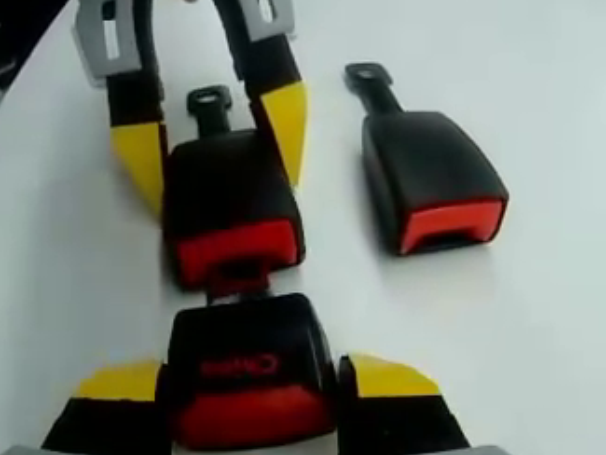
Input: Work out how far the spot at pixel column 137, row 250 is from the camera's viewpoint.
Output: around 16.8 centimetres
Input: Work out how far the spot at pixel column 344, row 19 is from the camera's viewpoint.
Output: around 32.8 centimetres
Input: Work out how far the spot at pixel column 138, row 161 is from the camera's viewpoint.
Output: around 16.2 centimetres
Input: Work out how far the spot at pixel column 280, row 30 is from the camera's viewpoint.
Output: around 16.4 centimetres
